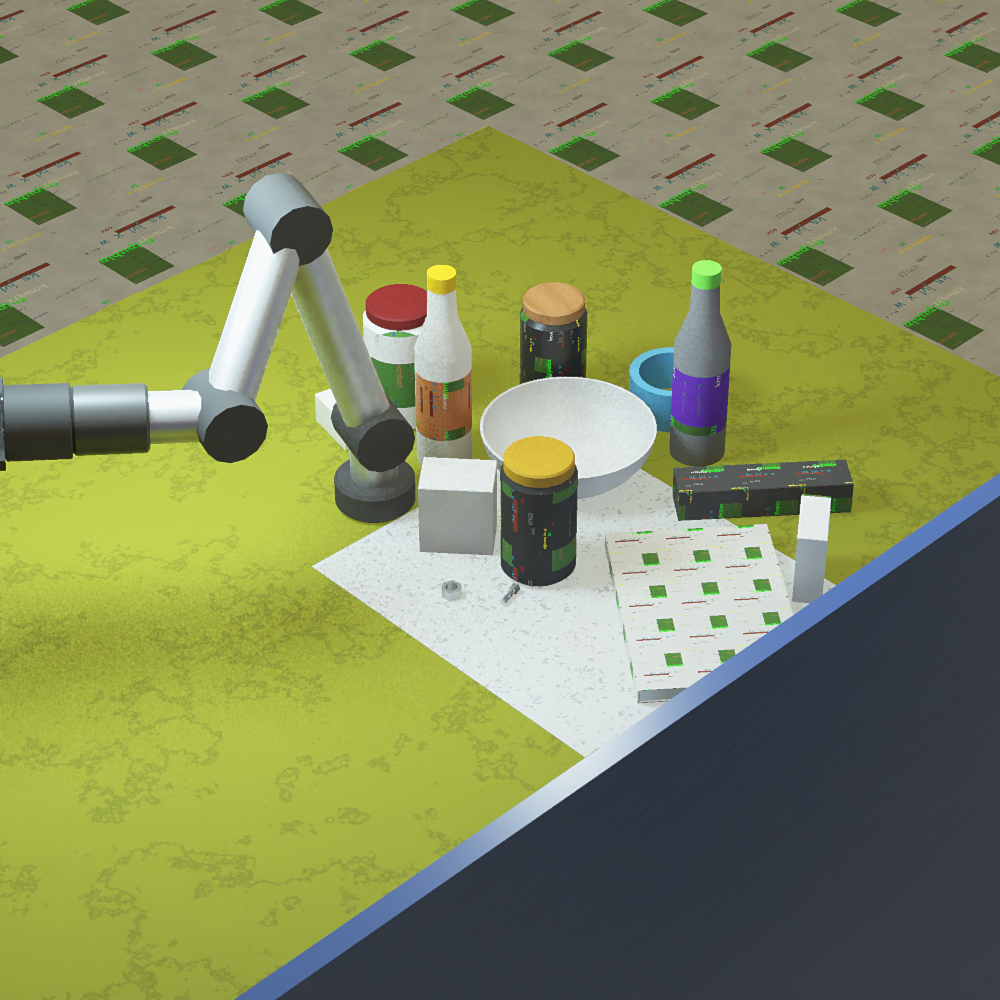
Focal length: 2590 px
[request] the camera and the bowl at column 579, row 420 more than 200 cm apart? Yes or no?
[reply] Yes.
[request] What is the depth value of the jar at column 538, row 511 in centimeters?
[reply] Around 255 cm.
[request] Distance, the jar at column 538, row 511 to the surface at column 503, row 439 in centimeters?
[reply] Around 24 cm.
